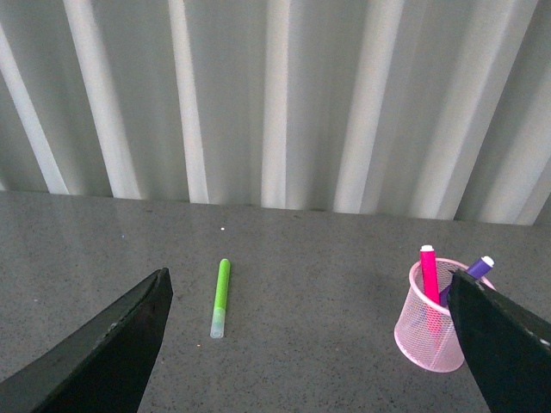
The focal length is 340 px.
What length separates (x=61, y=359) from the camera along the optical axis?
0.209 ft

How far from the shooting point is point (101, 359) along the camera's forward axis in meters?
0.066

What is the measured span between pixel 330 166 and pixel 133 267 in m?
0.391

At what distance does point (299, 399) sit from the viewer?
350mm

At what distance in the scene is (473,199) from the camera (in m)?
0.690

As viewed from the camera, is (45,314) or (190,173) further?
(190,173)

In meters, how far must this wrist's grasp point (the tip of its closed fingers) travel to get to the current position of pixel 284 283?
0.406

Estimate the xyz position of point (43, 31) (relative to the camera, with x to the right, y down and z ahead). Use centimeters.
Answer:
(-37.5, -29.1, 55.1)

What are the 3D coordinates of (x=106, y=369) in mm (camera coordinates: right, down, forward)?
(-34, 31, 68)

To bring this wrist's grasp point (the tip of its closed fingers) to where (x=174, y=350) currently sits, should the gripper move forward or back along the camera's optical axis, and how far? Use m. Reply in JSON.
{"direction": "forward", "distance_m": 0.292}

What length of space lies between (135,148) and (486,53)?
0.603 meters

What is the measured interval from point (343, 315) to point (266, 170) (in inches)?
12.26

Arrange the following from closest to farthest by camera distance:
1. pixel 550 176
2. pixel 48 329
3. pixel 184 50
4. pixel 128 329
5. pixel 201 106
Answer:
1. pixel 128 329
2. pixel 48 329
3. pixel 184 50
4. pixel 201 106
5. pixel 550 176

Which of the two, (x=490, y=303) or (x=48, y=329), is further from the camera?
(x=48, y=329)

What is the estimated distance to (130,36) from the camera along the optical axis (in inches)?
21.56

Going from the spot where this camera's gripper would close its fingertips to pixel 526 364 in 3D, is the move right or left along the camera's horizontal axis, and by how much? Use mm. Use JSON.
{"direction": "right", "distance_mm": 44}

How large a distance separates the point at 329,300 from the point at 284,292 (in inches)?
2.48

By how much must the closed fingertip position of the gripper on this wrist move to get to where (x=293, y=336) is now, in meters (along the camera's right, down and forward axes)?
(0.012, 0.131, 0.316)

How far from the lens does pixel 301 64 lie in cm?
52.9

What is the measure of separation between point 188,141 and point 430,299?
0.462m

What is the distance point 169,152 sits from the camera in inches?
26.59

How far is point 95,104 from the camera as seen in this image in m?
0.581

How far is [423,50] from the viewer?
544 millimetres

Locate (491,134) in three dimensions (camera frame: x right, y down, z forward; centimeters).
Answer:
(38.6, -13.8, 60.9)

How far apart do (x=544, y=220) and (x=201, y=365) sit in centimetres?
71.6

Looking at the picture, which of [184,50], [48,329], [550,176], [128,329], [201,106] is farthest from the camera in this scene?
[550,176]

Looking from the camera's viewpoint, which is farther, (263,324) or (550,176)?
(550,176)
